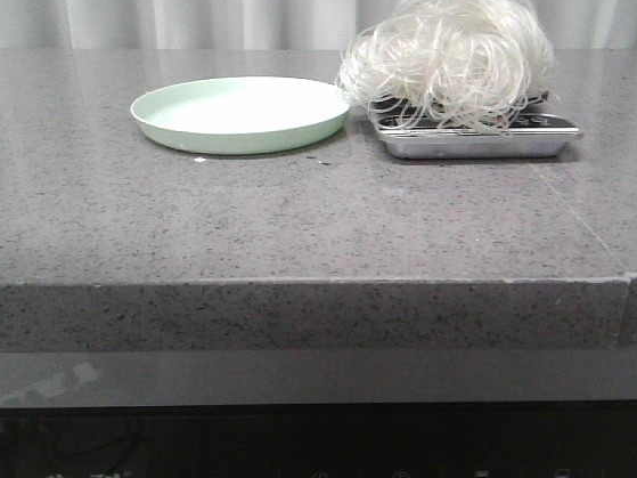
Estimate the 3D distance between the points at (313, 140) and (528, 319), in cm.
21.9
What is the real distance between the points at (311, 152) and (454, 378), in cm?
19.9
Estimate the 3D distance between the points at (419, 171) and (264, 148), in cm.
11.2
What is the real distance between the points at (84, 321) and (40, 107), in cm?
76.6
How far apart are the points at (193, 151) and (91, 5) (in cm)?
56.2
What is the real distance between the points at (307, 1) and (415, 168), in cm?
55.7
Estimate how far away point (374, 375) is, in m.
0.303
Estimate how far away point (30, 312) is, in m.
0.264
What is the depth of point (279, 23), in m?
0.888
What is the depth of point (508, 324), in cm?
26.9
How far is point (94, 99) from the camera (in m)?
0.876
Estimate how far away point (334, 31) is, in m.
0.836
